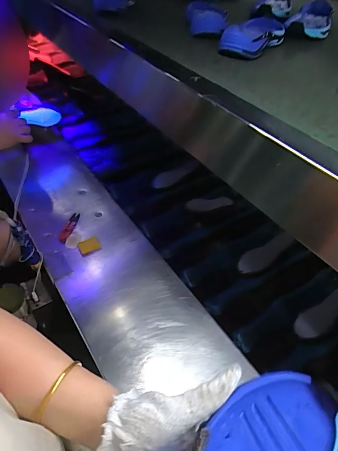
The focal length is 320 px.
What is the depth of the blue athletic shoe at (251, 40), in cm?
55.9
